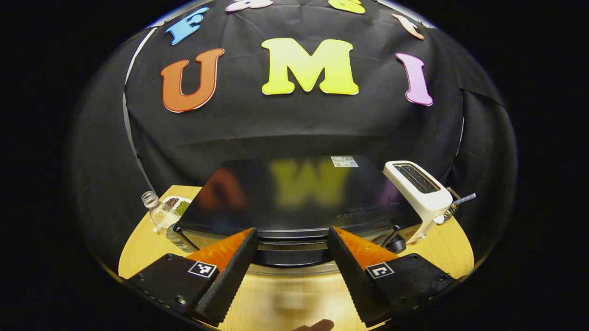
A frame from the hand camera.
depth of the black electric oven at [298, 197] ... 18.5 cm
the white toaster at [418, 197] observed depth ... 21.0 cm
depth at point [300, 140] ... 49.8 cm
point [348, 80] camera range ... 40.8 cm
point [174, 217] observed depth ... 33.2 cm
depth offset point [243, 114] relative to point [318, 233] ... 32.5 cm
